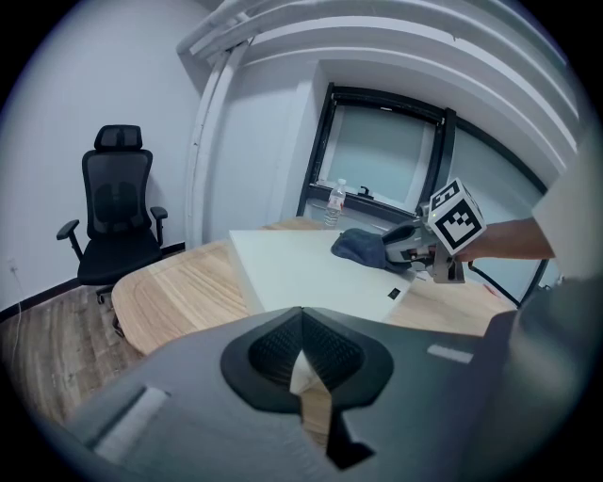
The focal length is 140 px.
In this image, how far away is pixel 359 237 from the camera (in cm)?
25.3

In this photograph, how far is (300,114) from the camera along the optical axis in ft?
2.280

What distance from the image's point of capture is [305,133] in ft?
2.632

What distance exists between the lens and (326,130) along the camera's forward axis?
924mm

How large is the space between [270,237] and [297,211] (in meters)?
0.897

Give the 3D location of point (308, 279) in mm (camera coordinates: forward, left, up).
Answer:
(166, -9, -49)

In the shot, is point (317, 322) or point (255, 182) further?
point (255, 182)

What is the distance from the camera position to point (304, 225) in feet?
2.040

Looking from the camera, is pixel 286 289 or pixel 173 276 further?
pixel 173 276

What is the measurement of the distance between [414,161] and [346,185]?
1.794 feet

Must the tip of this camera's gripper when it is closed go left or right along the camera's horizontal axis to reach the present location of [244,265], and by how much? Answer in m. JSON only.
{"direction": "left", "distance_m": 0.075}

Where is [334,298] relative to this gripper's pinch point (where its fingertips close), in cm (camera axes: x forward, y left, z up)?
(3.8, -2.8, -1.3)

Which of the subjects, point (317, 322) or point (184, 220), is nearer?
point (317, 322)

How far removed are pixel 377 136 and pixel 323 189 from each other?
583 mm

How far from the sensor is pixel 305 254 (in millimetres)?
224

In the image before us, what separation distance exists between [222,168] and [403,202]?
4.800 feet

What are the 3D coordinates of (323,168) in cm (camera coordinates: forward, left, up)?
(105.7, -17.7, 55.2)

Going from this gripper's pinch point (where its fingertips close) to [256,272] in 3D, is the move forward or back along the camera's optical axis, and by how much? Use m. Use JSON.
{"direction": "forward", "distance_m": 0.046}

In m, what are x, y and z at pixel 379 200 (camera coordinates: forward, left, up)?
(0.965, -0.579, 0.286)

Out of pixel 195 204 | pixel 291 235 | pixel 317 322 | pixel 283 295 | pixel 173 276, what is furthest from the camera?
pixel 195 204

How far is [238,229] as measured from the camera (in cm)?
111.7

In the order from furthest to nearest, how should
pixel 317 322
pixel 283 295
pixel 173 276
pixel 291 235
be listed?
pixel 291 235
pixel 173 276
pixel 283 295
pixel 317 322

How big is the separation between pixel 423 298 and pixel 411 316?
4.26 inches

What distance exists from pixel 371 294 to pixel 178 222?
173.2 cm

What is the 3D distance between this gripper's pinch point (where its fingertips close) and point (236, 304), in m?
0.118

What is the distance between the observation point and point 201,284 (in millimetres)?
183

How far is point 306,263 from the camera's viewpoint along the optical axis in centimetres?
19.9
